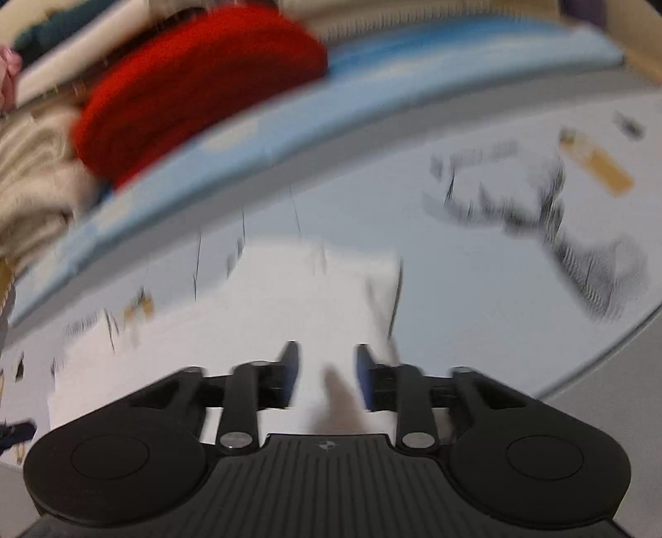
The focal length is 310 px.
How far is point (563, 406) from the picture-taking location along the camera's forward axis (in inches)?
6.17

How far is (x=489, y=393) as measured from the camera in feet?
0.245

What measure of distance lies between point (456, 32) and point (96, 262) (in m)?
1.023

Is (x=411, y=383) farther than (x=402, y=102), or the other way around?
(x=402, y=102)

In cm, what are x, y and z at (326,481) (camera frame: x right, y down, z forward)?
(0.0, 3.7, 4.7)

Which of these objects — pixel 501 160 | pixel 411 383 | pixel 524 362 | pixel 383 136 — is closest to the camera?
pixel 411 383

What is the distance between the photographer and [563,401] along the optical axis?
0.159 m

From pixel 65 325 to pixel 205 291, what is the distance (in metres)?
0.348

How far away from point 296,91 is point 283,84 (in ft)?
0.158

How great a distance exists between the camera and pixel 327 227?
12.74 inches

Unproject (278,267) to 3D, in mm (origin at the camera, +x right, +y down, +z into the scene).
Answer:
(-50, -10, 313)

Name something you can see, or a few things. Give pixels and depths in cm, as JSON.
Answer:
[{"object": "red knitted blanket", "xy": [199, 83], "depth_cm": 47.9}]

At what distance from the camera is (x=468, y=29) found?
58.9 centimetres

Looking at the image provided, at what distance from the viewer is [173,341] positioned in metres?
0.303

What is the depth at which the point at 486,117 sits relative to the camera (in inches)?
13.83

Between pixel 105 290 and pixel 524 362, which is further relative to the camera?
pixel 105 290

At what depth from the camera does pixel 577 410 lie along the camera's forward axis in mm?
150

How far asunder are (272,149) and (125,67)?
429mm
